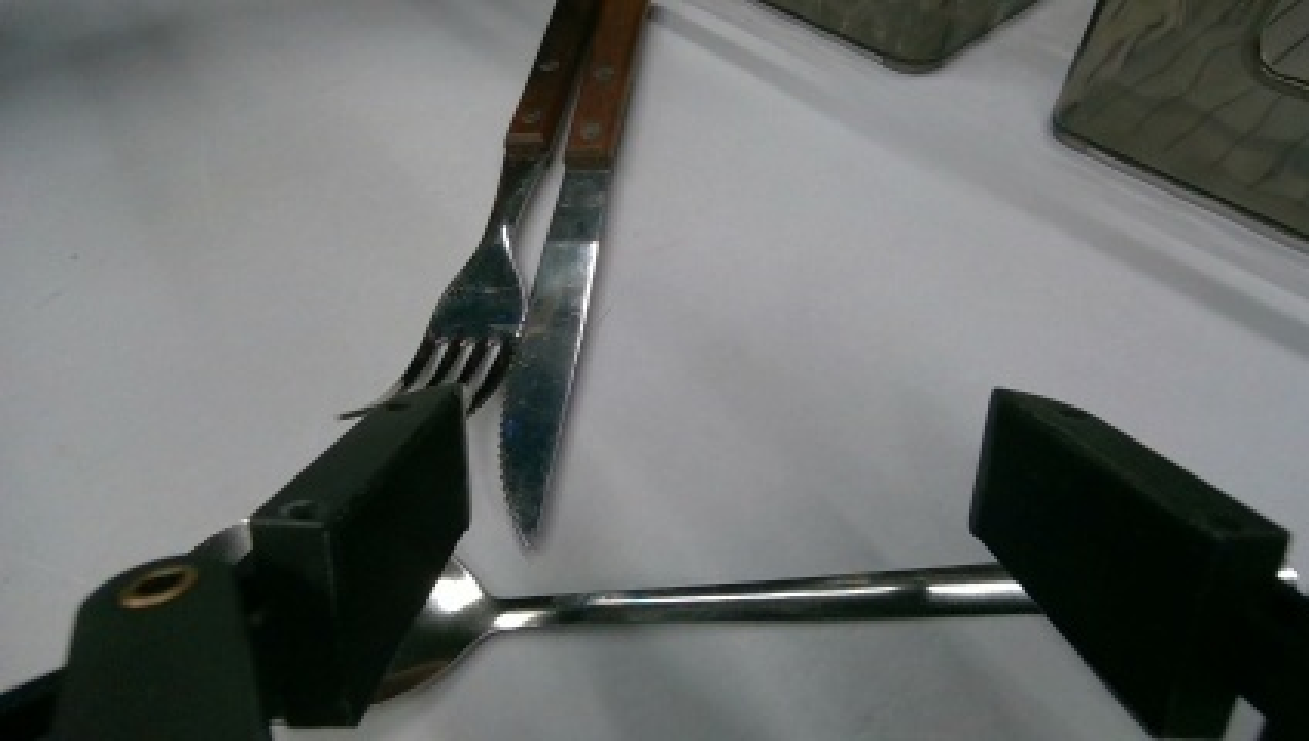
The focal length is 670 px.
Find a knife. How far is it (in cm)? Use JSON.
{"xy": [541, 365], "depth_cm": 14.8}
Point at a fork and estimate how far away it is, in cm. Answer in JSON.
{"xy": [473, 325], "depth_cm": 15.7}
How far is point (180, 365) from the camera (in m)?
0.163
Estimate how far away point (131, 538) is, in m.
0.136
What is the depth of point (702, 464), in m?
0.133
